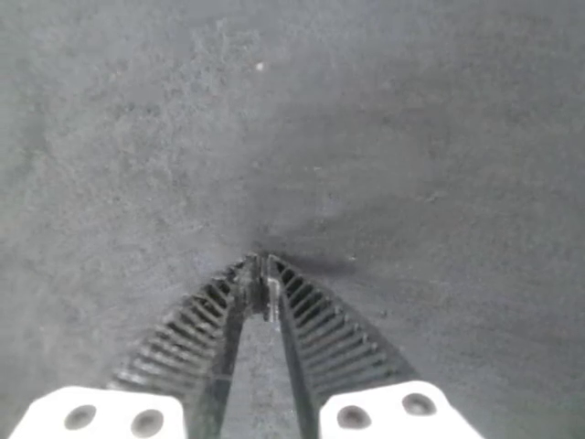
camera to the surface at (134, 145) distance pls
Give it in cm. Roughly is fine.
12
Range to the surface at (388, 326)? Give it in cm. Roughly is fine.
12
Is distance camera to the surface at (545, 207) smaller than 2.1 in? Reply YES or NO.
NO
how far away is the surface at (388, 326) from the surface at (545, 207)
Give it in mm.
55
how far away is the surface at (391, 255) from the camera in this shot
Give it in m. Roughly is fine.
0.12
